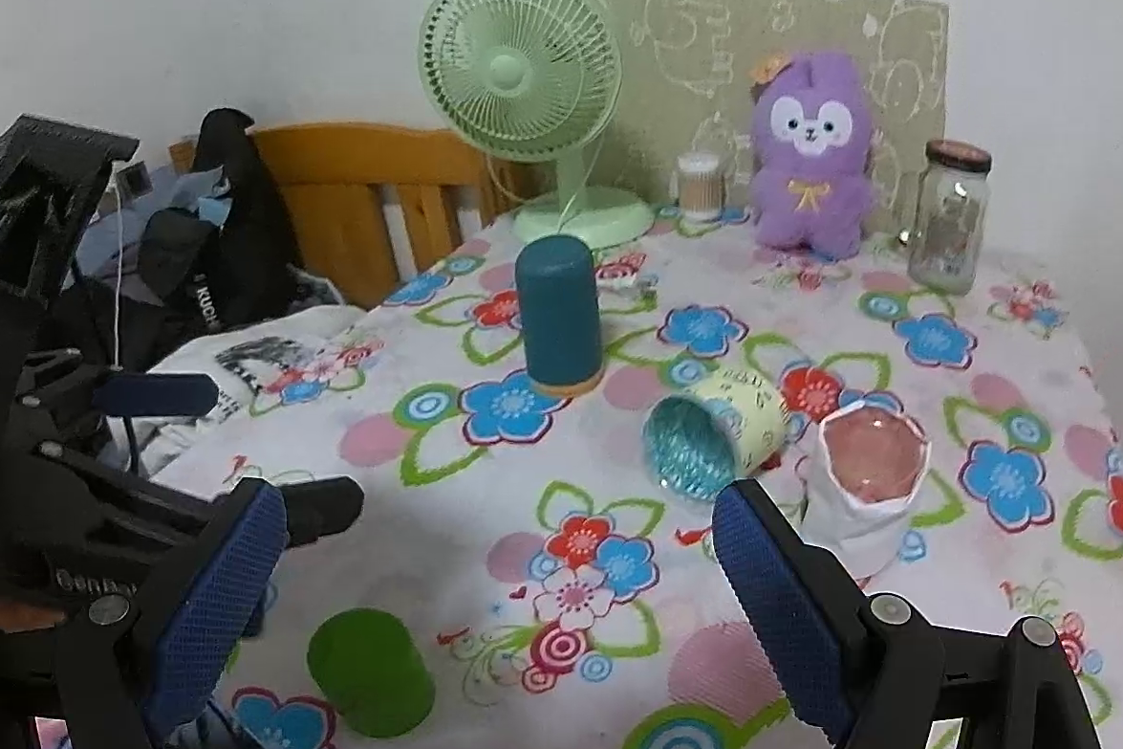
> If you reflected this image in a mirror held along its side edge, would the reflection show the white paper-wrapped cup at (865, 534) to the left or right of the teal cylinder at (557, 275)? Return JSON.
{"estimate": "left"}
> Suppose a hand passes sideways just in front of the lens, blocking the teal cylinder at (557, 275) later than the white paper-wrapped cup. From which side, left or right, did it enter? Return JSON.
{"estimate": "right"}
> Reading the photo as a north-up map, which of the white paper-wrapped cup or the teal cylinder at (557, 275) would you reach first when walking in from its southern edge? Return JSON.
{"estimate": "the white paper-wrapped cup"}
> If the green fan should be pushed away from the purple plush toy, do the fingers go on its left or right side in the camera image? Return JSON.
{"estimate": "right"}
> Would the purple plush toy need a longer hook than the white paper-wrapped cup to pull it in to the camera? Return JSON.
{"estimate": "yes"}
> In the camera image, the green fan is present on which side of the purple plush toy: left or right? Return JSON.
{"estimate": "left"}
